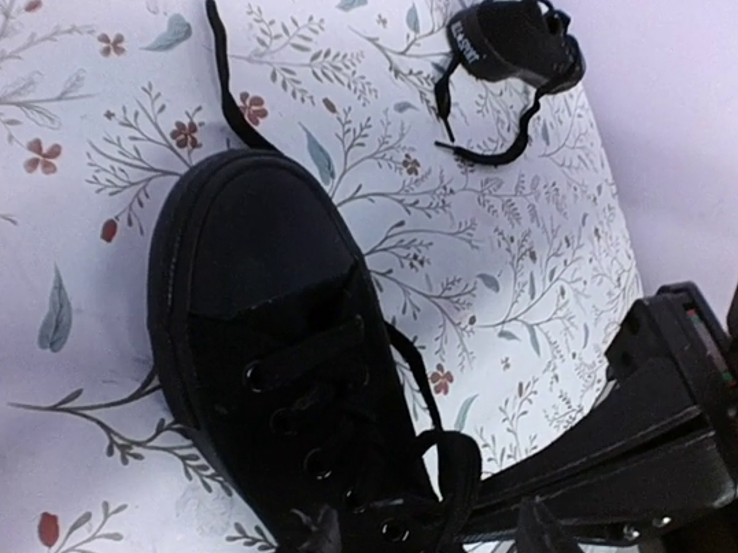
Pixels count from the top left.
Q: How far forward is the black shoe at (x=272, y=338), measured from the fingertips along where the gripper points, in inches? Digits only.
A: 1.9
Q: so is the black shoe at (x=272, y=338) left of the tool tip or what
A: yep
